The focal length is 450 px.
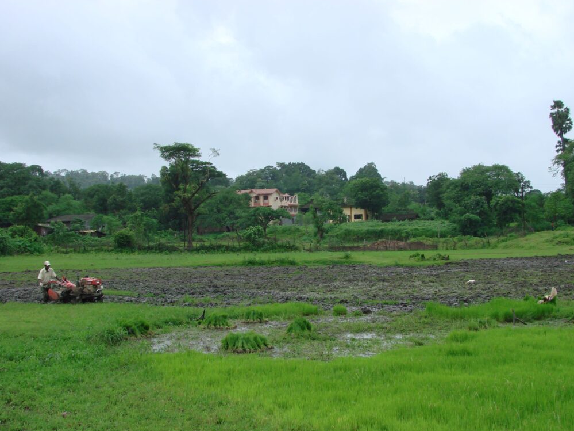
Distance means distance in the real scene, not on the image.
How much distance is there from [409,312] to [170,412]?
34.4ft

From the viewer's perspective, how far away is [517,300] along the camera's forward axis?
14.7 metres

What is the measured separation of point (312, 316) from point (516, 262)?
24.7m

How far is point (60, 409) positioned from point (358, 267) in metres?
28.6

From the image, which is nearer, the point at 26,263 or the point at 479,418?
the point at 479,418

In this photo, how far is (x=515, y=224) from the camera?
6540cm

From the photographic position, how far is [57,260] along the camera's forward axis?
39.6 meters

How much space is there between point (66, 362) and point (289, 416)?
212 inches

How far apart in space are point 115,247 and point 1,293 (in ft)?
101

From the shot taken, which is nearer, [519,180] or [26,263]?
[26,263]

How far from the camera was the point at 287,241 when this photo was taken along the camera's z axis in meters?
55.4

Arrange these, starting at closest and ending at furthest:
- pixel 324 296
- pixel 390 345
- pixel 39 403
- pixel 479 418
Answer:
pixel 479 418, pixel 39 403, pixel 390 345, pixel 324 296

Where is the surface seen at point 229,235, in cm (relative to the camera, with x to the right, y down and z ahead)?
(-912, 311, 7120)

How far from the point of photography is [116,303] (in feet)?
57.1

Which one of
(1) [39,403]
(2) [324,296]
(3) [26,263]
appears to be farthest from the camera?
(3) [26,263]

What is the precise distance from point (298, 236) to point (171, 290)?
47.3m

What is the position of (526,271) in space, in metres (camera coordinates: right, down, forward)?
(14.23, 3.35, 26.75)

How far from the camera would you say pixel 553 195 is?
6274 centimetres

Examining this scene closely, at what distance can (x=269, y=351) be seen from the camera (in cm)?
1048

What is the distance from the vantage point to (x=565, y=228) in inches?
2232

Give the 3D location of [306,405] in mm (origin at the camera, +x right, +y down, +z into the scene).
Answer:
(291, 2832, 6703)

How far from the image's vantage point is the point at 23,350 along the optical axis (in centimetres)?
992

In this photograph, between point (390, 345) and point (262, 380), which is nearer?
point (262, 380)
